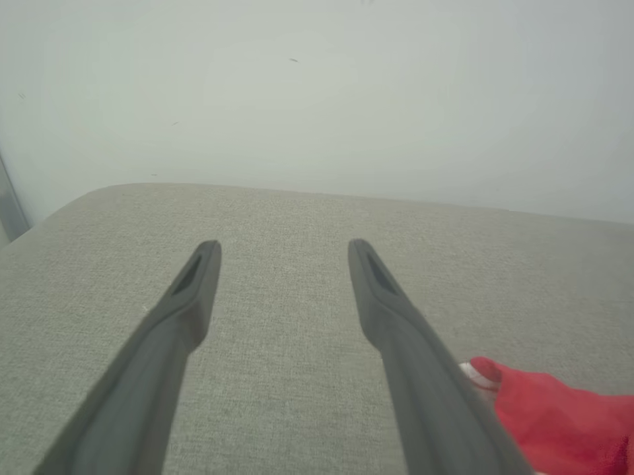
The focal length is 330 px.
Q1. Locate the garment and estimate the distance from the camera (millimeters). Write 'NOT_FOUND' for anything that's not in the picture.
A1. (588, 423), 187 mm

